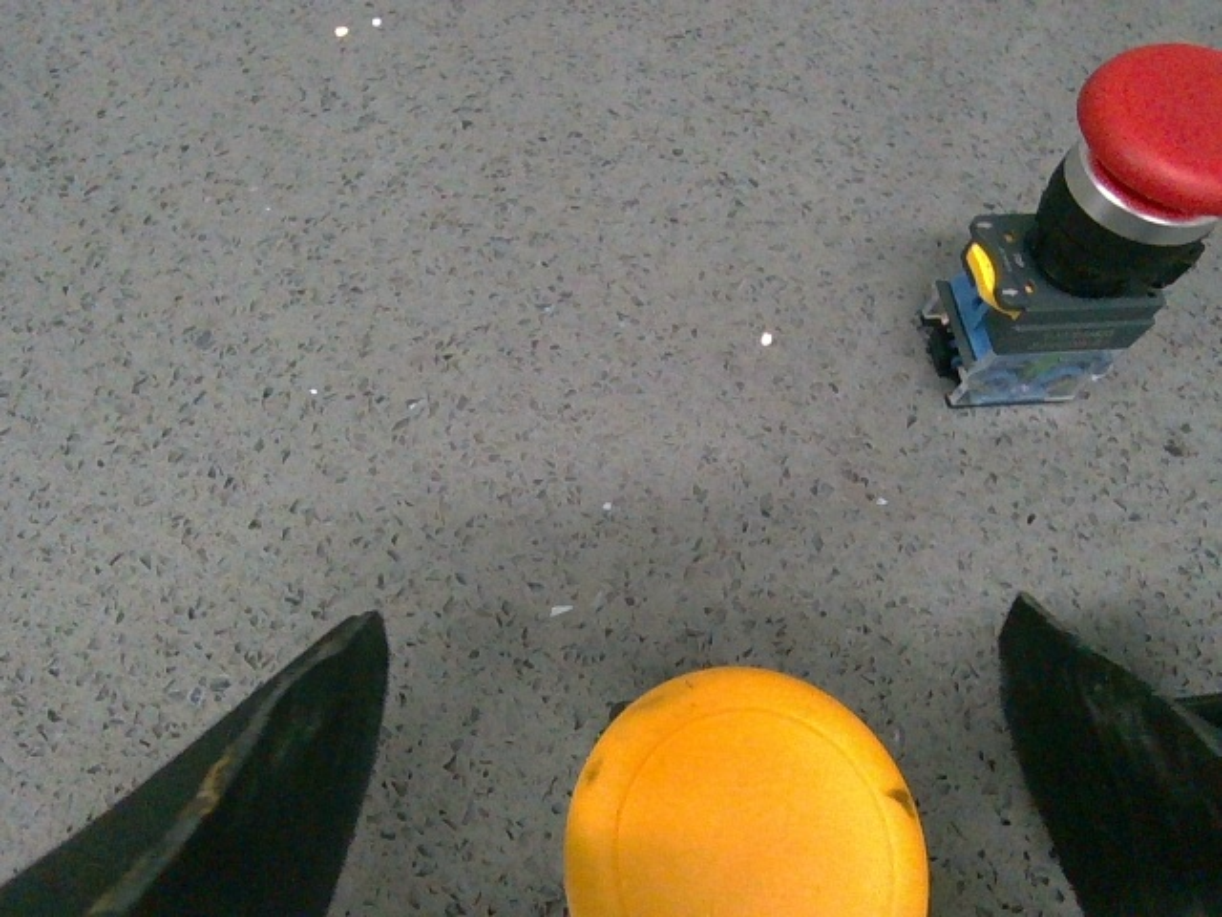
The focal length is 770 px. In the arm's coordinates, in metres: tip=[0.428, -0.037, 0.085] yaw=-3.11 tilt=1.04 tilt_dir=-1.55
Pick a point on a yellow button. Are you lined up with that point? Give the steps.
Yellow button: at (745, 799)
Spot straight below the gripper: (646, 707)
Gap right in the image: about 0.003 m
Gap up in the image: about -0.025 m
Image right, in the arm's axes = (cos(yaw), sin(yaw)) = (cos(-3.11), sin(-3.11)) = (-1.000, -0.032)
Image up, in the arm's axes = (-sin(yaw), cos(yaw)) = (0.032, -1.000)
Move = gap right * image right + gap up * image up = 0.003 * (-1.000, -0.032) + (-0.025) * (0.032, -1.000) = (-0.004, 0.025) m
Target = tip + move = (0.428, -0.037) + (-0.004, 0.025) = (0.424, -0.012) m
Length of the move = sqrt((-0.004)^2 + 0.025^2) = 0.025 m
Lined up (within 0.02 m)? 0.025 >= 0.02, so no
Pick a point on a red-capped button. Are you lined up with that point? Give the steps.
Red-capped button: at (1089, 230)
Spot straight below the gripper: (646, 707)
Gap right in the image: about 0.079 m
Gap up in the image: about 0.078 m
Image right, in the arm's axes = (cos(yaw), sin(yaw)) = (cos(-3.11), sin(-3.11)) = (-1.000, -0.032)
Image up, in the arm's axes = (-sin(yaw), cos(yaw)) = (0.032, -1.000)
Move = gap right * image right + gap up * image up = 0.079 * (-1.000, -0.032) + 0.078 * (0.032, -1.000) = (-0.077, -0.081) m
Target = tip + move = (0.428, -0.037) + (-0.077, -0.081) = (0.351, -0.118) m
Length of the move = sqrt((-0.077)^2 + (-0.081)^2) = 0.112 m
Lined up (within 0.02 m)? 0.112 >= 0.02, so no
